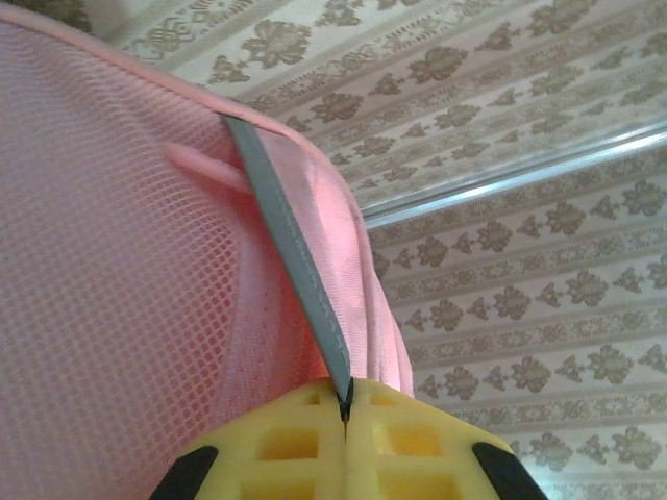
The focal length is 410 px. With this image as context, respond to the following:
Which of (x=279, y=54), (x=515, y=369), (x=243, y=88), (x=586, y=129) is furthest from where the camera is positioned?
(x=515, y=369)

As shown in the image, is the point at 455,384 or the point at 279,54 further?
the point at 455,384

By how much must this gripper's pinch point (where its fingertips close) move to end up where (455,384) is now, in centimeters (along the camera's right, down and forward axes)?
(24.5, 24.4, 74.5)

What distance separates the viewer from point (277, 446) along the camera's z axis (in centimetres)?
7.2

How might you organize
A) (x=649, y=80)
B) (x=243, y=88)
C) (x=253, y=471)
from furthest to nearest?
(x=649, y=80), (x=243, y=88), (x=253, y=471)

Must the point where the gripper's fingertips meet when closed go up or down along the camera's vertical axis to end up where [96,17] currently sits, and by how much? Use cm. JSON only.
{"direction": "up", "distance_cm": 23.4}

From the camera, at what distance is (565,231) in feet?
2.606

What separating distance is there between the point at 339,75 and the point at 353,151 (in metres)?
0.198

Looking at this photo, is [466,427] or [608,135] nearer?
[466,427]

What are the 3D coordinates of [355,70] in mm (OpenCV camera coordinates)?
(22, -209, 468)

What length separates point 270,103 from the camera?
502 mm

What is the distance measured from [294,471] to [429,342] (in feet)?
2.815

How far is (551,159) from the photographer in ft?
2.630

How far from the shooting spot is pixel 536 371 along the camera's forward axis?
30.76 inches

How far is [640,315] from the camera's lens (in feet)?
2.377

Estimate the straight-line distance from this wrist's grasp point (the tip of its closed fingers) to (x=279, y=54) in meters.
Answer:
0.412

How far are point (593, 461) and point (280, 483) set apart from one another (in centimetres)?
88.4

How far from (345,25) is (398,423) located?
41.6 centimetres

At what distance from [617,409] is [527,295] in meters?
0.247

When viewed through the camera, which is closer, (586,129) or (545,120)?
(545,120)

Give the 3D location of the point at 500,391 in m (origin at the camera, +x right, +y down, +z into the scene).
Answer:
(0.325, 0.279, 0.802)

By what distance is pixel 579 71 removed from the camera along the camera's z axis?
54.3cm

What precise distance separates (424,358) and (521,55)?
608mm

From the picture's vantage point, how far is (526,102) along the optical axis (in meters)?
0.603

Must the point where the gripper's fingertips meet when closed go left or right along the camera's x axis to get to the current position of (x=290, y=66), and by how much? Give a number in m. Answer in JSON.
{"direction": "left", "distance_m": 0.053}

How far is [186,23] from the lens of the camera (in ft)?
1.199

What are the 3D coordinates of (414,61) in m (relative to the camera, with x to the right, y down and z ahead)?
(0.090, -0.220, 0.470)
